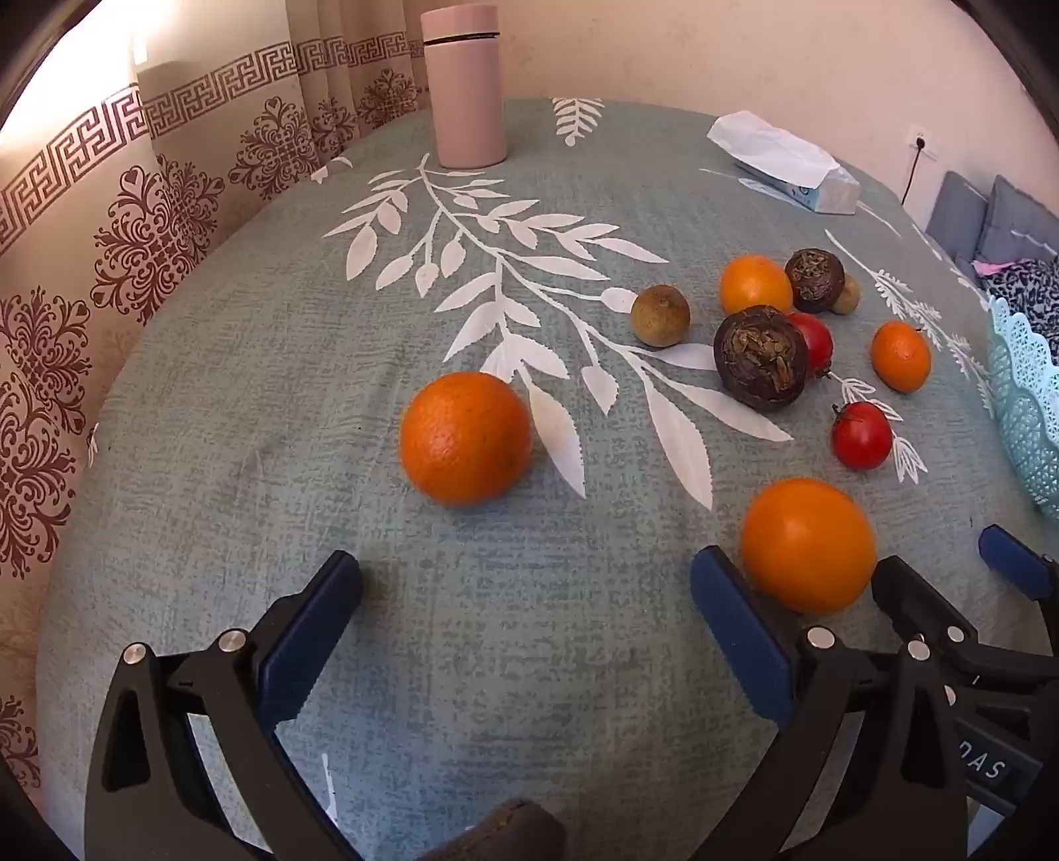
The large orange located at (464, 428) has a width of 3.7 cm.
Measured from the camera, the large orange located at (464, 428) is 10.5 cm away.
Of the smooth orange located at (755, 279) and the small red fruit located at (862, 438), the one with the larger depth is the smooth orange.
